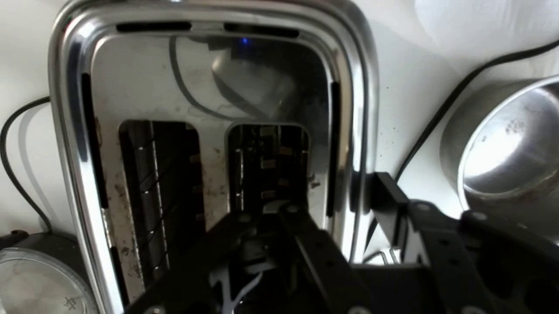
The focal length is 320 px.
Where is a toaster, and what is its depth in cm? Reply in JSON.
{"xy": [214, 92], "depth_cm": 13.3}
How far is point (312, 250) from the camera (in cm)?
9.3
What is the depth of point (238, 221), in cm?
11.6
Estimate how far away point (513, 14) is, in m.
0.295
